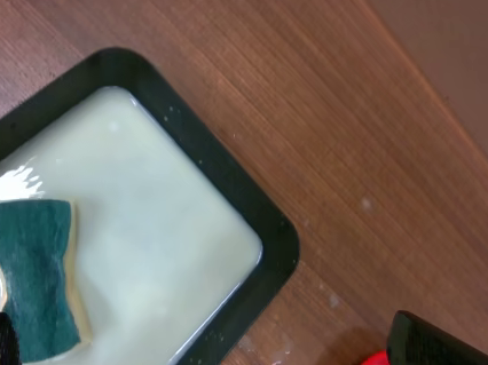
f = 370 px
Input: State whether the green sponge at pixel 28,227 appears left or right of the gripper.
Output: Left.
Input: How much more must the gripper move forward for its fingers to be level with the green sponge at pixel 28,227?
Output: 0.105 m.
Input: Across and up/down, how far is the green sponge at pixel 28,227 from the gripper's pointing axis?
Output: 0.095 m to the left, 0.029 m down.
